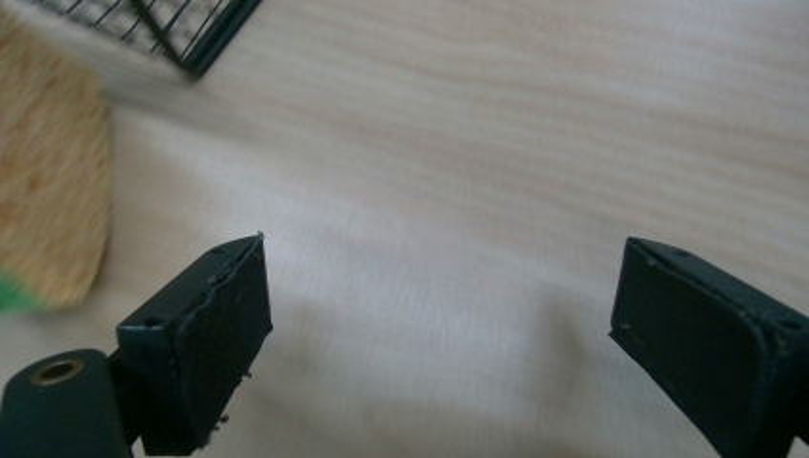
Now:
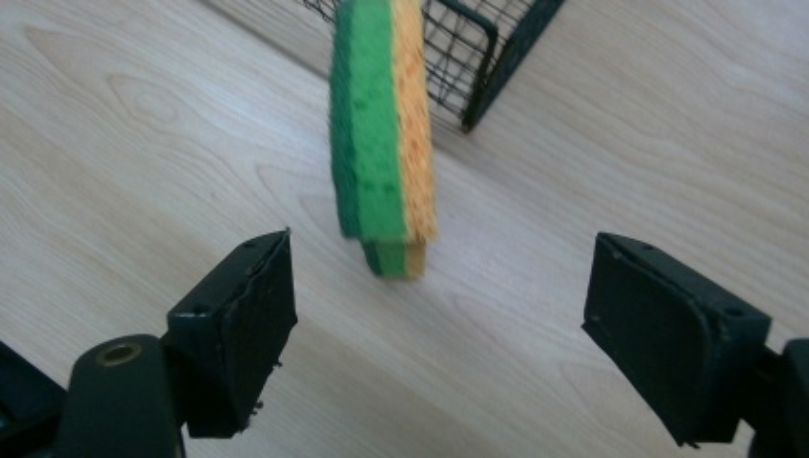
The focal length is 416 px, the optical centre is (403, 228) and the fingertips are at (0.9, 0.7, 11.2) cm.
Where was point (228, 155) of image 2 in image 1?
out of view
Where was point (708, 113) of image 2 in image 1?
[536, 3]
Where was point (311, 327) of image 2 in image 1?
out of view
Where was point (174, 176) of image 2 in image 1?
out of view
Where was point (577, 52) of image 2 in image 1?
out of view
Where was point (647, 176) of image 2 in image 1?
[467, 91]
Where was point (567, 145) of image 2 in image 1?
[344, 73]
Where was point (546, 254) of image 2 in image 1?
[323, 228]
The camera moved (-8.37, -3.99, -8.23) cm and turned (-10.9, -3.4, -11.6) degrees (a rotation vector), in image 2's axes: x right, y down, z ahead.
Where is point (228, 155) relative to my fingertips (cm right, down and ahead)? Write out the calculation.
Match in image 1: out of view, so can't triangulate
Depth ≈ 21.2 cm
Right of the camera = (x - centre x) × depth / focal length = (228 - 403) × 21.2 / 416 = -8.9 cm
Down from the camera = (y - centre y) × depth / focal length = (155 - 228) × 21.2 / 416 = -3.7 cm
From the fingertips = (right, down, depth) - fingertips = (-8.9, -3.7, 21.2) - (0.9, 0.7, 11.2) = (-9.8, -4.4, 10.0) cm
If I closed now, would that point be between the fingertips? no
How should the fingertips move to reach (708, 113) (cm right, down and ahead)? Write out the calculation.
Match in image 1: (536, 3)
Lens distortion: small
With the camera's turn undone = (536, 3) rotated by (10.9, 3.4, 11.6) degrees = (642, -79)
Disparity in y = -79 - 113 = -192 px
Pixels from centre = -79 - 228 = -307 px
Depth = (focal length × move down - pixels from centre × move ahead) / disparity = (416 × (-3.99) - (-307) × (-8.23)) / (-192) = (-1659.84 - 2526.61) / (-192) = -4186.45 / (-192) = 21.8 cm
Right of the camera ≈ 16.2 cm
Down from the camera ≈ -6.1 cm
From the fingertips = (right, down, depth) - fingertips = (16.2, -6.1, 21.8) - (0.9, 0.7, 11.2) = (15.3, -6.8, 10.6) cm
If I closed now, would that point be between the fingertips? no
